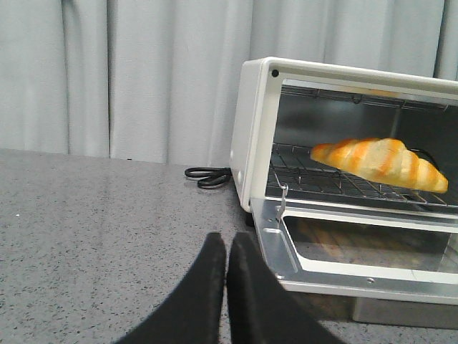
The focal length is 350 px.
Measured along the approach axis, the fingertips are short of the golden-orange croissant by 281 mm.
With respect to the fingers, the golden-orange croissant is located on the right.
